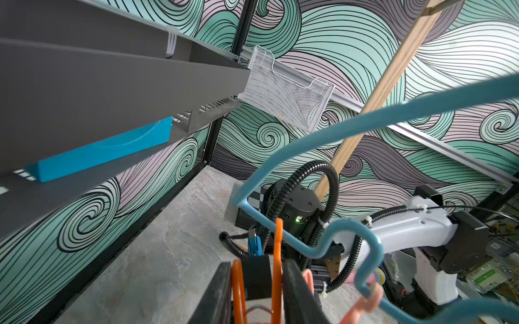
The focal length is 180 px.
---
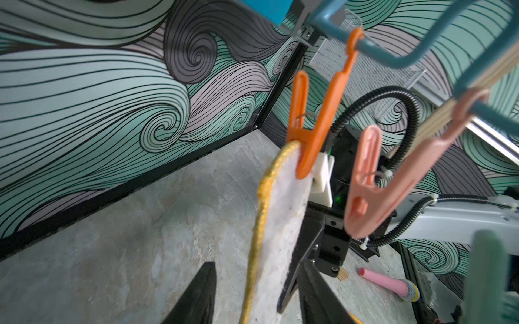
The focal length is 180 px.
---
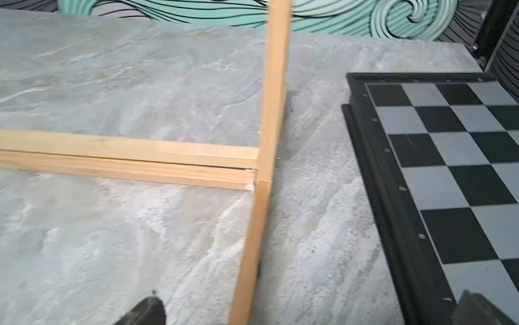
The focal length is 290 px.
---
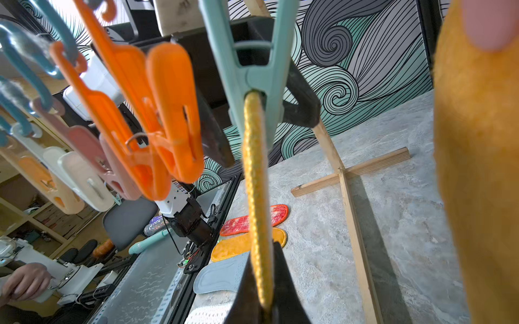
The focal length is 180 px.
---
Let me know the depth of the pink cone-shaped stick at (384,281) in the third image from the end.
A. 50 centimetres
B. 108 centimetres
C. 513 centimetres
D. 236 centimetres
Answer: A
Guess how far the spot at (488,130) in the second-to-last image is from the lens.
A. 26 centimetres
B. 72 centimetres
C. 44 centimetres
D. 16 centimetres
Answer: A
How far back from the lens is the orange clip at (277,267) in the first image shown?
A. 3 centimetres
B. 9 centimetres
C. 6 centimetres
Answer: B
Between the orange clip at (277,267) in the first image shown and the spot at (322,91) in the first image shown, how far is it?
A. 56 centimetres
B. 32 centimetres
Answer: A
